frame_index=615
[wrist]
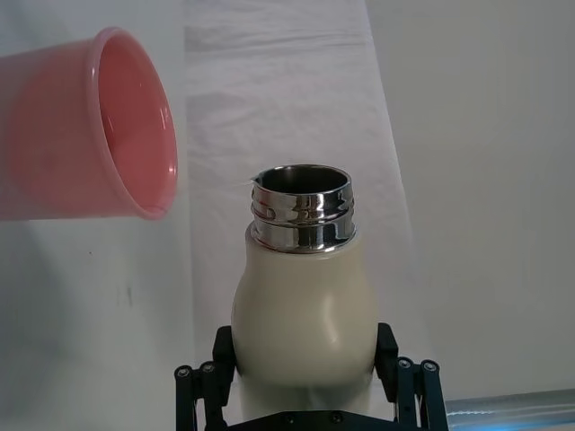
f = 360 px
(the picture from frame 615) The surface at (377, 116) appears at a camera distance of fifty-six centimetres.
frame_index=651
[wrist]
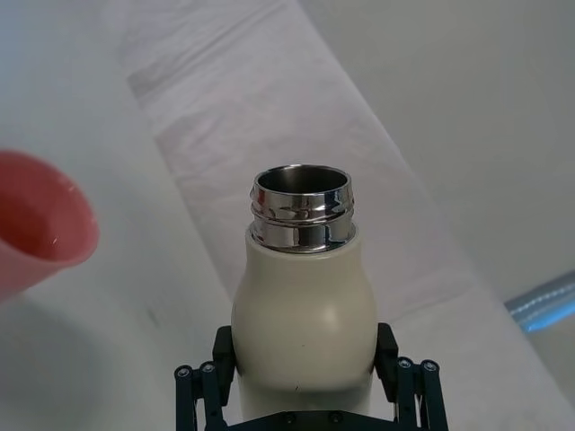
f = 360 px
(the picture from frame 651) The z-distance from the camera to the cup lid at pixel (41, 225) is twenty centimetres.
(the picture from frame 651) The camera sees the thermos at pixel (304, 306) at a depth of fourteen centimetres.
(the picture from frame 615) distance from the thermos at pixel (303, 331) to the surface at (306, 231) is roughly four centimetres
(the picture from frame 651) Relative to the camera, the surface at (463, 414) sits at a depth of forty-five centimetres.
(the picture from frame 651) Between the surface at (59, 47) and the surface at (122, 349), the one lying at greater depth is the surface at (59, 47).
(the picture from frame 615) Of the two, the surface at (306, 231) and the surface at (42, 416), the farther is the surface at (42, 416).
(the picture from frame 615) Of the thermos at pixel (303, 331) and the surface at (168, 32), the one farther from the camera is the surface at (168, 32).
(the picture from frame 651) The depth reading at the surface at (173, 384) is thirty centimetres.
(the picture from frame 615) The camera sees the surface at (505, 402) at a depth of sixty-six centimetres.
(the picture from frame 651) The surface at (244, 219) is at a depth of fifty-seven centimetres.
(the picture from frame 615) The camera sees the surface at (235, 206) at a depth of fifty-three centimetres.
